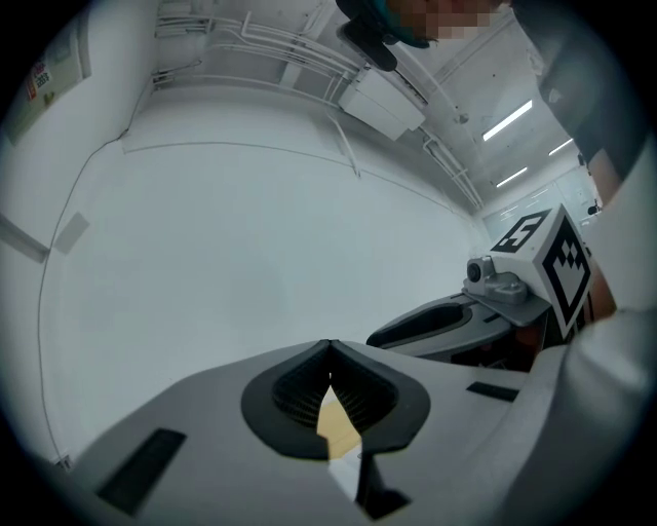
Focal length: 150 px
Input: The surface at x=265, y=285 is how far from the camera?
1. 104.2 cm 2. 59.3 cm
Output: 2. 59.3 cm
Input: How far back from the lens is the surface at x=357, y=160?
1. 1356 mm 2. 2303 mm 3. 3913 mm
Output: 1. 1356 mm
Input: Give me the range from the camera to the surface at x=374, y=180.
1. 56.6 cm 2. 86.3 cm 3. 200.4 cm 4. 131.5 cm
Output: 4. 131.5 cm
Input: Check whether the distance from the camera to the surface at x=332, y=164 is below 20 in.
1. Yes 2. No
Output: 2. No
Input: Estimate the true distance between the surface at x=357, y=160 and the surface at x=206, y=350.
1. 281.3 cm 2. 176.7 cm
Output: 2. 176.7 cm
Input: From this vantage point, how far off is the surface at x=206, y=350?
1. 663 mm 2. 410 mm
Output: 2. 410 mm
